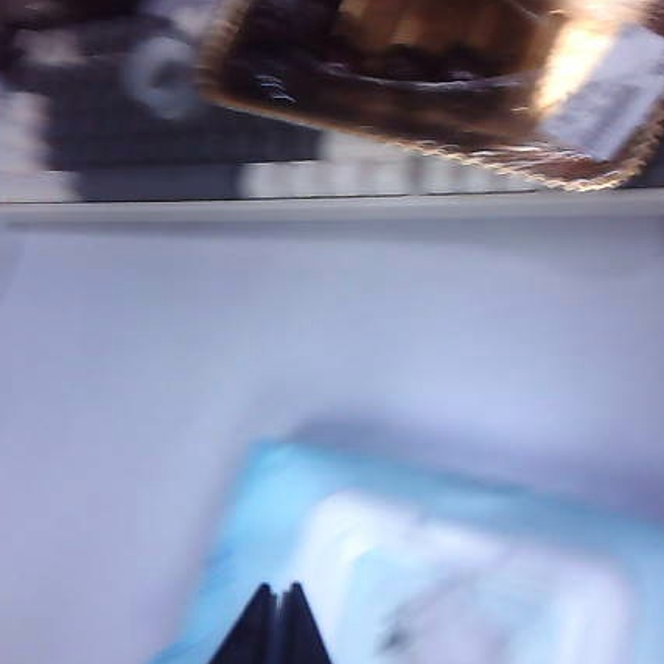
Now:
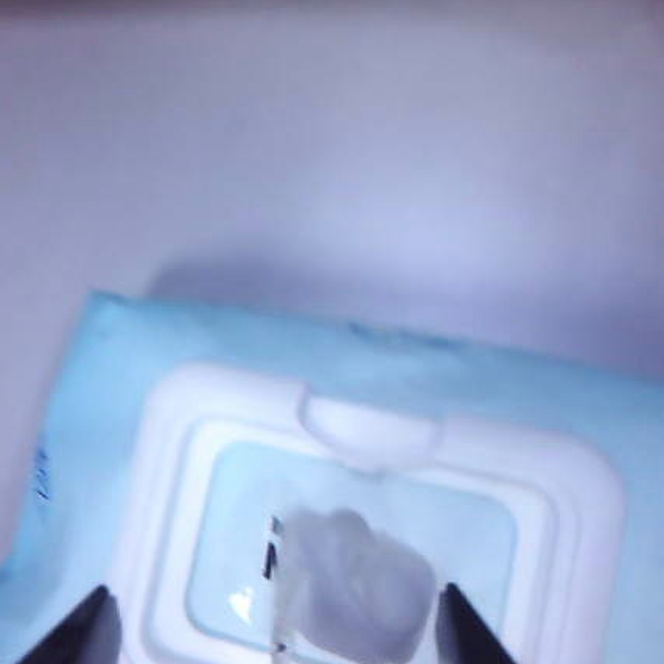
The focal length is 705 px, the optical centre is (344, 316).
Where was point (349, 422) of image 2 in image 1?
[445, 540]
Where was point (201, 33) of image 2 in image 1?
[333, 254]
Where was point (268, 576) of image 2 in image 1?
[387, 647]
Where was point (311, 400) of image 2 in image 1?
[420, 523]
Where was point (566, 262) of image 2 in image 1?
[600, 434]
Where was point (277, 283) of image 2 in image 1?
[384, 438]
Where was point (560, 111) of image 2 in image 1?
[594, 324]
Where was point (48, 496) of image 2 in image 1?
[227, 585]
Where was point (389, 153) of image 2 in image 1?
[468, 347]
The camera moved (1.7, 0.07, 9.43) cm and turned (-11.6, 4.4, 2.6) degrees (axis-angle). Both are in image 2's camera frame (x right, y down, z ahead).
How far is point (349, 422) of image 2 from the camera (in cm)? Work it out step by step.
Match in image 1: (445, 540)
Lens distortion: small
Without the rotation = (445, 540) rotated by (11.6, -4.4, -2.6) degrees = (393, 386)
Shift in x = 393 - 349 = 44 px
Pixels from centre = 393 - 344 = 49 px
Depth = (focal length × move right - pixels from centre × move ahead) / shift = (705 × 1.7 - 49 × 9.43) / 44 = (1198.5 - 462.07) / 44 = 736.43 / 44 = 16.7 cm
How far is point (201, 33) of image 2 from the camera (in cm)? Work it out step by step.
Match in image 1: (333, 254)
Lens distortion: small
Without the rotation = (333, 254) rotated by (11.6, -4.4, -2.6) degrees = (271, 107)
Shift in y = 107 - 33 = 74 px
Pixels from centre = 107 - 316 = -209 px
Depth = (focal length × move down - pixels from centre × move ahead) / shift = (705 × 0.07 - (-209) × 9.43) / 74 = (49.35 - (-1970.87)) / 74 = 2020.22 / 74 = 27.3 cm
